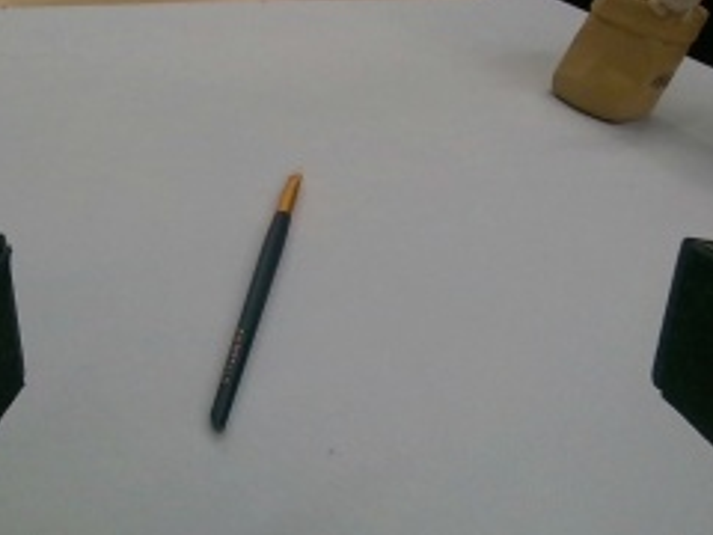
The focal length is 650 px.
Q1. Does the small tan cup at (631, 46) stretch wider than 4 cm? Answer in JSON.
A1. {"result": true}

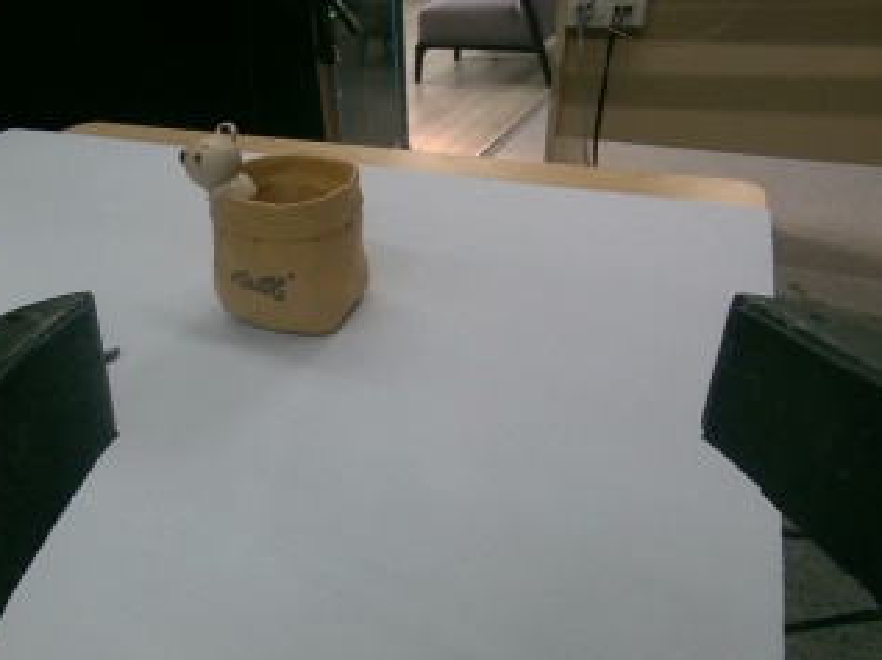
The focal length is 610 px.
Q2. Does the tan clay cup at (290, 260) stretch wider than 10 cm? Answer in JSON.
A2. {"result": false}

